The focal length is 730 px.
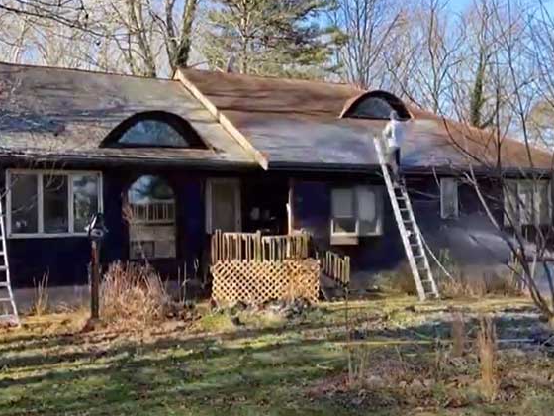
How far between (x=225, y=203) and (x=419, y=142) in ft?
15.5

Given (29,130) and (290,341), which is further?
(29,130)

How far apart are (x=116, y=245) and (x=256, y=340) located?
4816mm

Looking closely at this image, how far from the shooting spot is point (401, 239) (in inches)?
577

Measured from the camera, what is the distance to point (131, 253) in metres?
12.8

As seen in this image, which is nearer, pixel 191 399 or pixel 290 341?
pixel 191 399

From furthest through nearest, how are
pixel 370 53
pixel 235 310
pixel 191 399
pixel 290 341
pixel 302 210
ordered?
pixel 370 53
pixel 302 210
pixel 235 310
pixel 290 341
pixel 191 399

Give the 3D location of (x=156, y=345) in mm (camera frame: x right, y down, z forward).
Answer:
(-1382, 1576, 8354)

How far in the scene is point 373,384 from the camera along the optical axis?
606 cm

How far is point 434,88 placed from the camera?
20529mm

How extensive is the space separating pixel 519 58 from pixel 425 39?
1631 cm

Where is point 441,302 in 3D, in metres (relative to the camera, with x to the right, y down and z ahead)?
(2.76, 1.59, 12.28)

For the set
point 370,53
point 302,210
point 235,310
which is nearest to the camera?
point 235,310

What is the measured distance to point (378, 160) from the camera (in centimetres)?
1398

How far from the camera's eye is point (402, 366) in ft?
21.3

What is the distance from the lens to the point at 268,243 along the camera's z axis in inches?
493

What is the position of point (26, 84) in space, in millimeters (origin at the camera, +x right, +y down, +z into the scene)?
(-4900, -2407, 14171)

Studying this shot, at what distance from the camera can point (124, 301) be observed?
989 cm

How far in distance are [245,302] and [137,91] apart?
6008mm

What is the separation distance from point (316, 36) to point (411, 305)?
18.1 metres

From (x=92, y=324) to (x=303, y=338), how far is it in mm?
2962

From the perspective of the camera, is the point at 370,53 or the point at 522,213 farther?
the point at 370,53

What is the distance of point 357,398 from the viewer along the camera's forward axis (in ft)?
19.0
